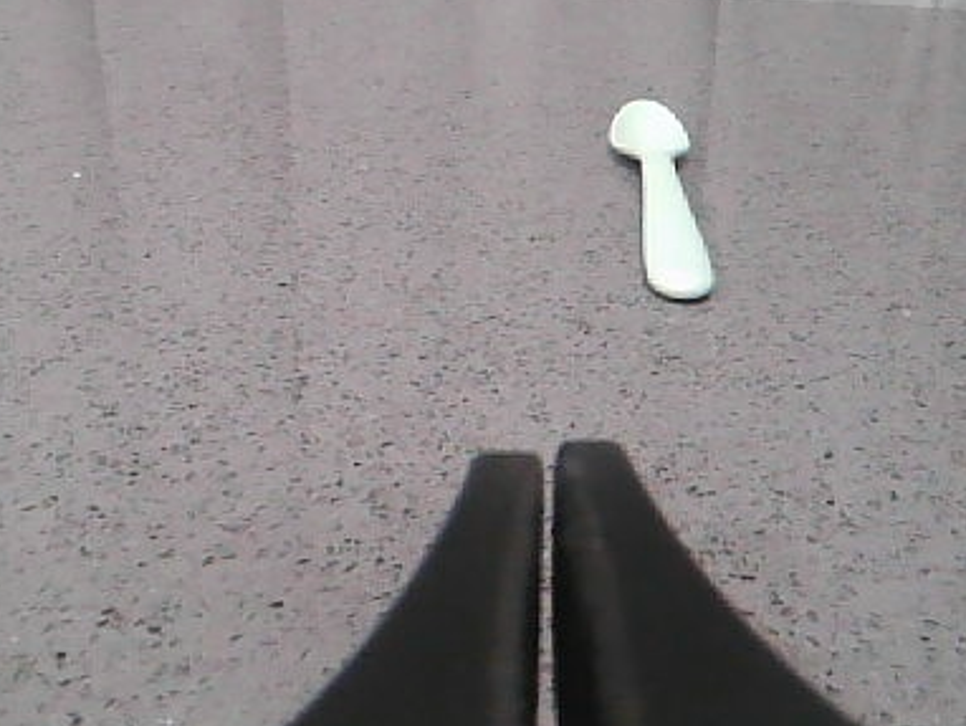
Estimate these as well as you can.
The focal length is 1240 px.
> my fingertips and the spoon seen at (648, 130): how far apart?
The fingertips are 399 mm from the spoon seen at (648, 130).
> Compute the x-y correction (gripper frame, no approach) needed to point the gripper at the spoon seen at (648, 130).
Aligning the claw with the spoon seen at (648, 130) in the gripper frame takes 52 mm right and 84 mm down.
